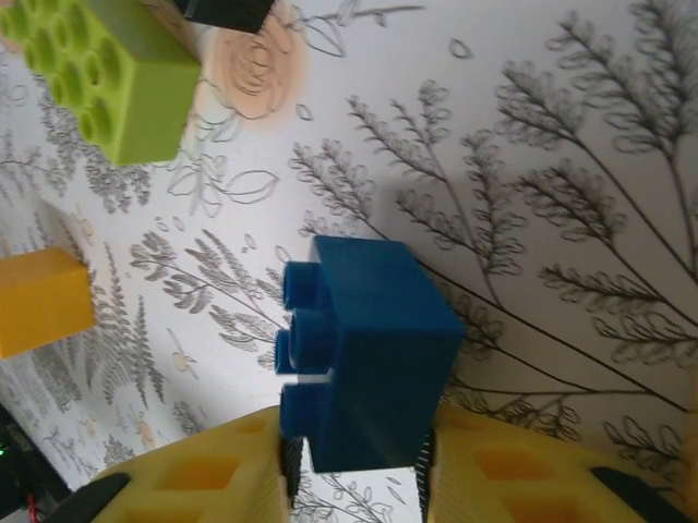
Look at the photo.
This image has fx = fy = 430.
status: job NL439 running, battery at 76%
### is the spot at (166, 507) behind the spot at (100, 467) depth-wise
no

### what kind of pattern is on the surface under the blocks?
it's pale with dark line drawings of leafy stems and flowers.

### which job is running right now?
the job running is NL439.

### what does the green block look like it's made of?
plastic, by the look of it

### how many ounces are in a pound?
16 ounces

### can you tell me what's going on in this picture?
a yellow and black gripper is at a blue toy brick on a surface covered in plant drawings, with a few other colored blocks nearby.

